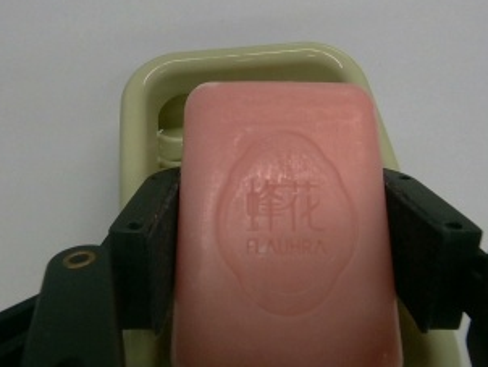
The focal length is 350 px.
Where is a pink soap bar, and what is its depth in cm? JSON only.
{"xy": [285, 296], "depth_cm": 7.4}
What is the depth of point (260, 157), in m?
0.08
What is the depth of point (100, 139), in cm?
14.4
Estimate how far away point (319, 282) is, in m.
0.07
